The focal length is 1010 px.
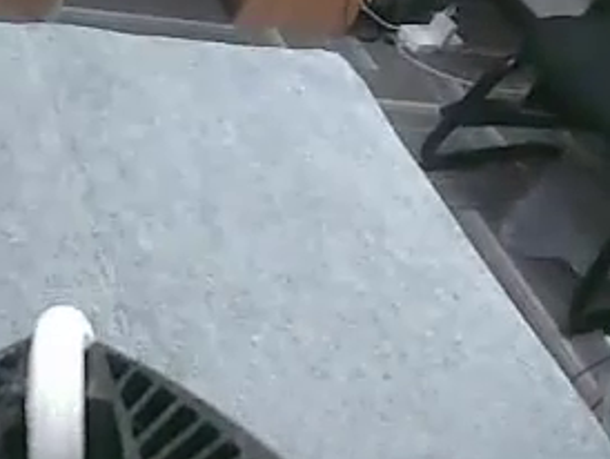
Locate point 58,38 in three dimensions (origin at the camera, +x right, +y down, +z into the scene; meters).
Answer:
(-0.166, -0.130, 0.671)

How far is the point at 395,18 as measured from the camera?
2.412 metres

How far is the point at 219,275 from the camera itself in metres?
0.577

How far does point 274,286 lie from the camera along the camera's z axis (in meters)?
0.591

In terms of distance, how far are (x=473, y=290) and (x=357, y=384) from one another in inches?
5.37

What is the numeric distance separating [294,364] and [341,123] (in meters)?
0.243

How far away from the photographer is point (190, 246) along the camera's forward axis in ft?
1.912

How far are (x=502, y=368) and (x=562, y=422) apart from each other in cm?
4.3

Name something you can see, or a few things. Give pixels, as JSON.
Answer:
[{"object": "thin white curved strip", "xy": [67, 328]}]

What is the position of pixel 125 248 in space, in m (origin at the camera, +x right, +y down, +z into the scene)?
(-0.099, 0.011, 0.560)

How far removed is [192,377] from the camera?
516mm

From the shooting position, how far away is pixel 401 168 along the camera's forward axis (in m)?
0.736

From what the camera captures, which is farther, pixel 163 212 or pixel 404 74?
pixel 404 74

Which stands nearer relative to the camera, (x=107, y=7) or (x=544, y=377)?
(x=544, y=377)

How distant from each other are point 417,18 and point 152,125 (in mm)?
1889

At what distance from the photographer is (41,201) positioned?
0.556 m

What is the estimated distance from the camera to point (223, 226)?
608 millimetres
